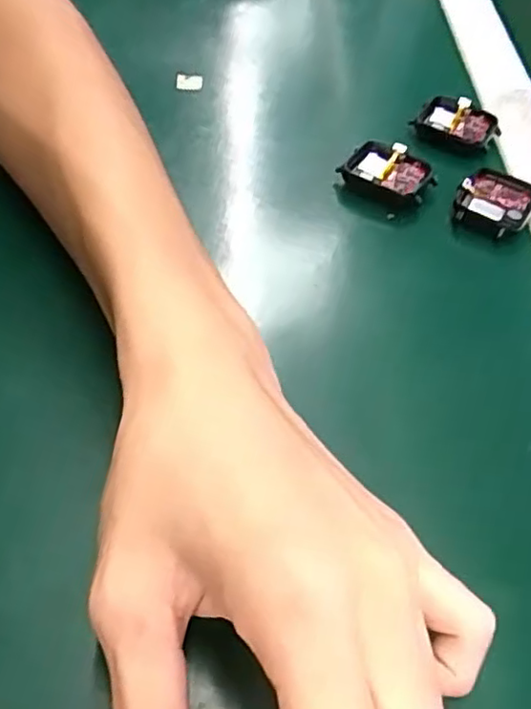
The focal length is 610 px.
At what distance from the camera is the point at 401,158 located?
1.126 feet

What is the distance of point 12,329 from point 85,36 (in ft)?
0.456

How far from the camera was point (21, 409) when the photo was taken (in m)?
0.242

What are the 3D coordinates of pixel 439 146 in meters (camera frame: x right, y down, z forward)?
(0.101, -0.118, 0.369)

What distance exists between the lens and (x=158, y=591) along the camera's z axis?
15.3 centimetres

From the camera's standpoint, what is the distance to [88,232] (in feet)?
0.749

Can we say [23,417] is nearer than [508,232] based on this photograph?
Yes

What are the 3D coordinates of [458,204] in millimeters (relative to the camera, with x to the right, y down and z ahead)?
(99, -75, 324)

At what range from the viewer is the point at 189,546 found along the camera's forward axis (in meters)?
0.148

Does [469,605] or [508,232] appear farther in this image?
[508,232]

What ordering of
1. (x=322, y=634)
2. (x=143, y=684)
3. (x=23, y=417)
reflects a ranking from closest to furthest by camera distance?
(x=322, y=634)
(x=143, y=684)
(x=23, y=417)

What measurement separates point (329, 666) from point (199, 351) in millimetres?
106

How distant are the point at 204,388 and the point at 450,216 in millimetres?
200

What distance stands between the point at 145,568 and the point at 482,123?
331 mm

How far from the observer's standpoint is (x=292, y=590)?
0.128 metres

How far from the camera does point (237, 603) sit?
0.136 m

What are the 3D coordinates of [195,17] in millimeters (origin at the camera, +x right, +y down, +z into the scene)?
(-51, -239, 468)

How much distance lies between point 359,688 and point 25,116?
244mm

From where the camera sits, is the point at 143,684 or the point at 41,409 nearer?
the point at 143,684

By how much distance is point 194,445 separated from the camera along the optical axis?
168 millimetres

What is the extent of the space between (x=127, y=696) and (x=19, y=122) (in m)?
0.225

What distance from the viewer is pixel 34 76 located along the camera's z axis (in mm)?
261

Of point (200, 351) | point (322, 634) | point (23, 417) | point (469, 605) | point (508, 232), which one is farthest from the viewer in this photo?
point (508, 232)
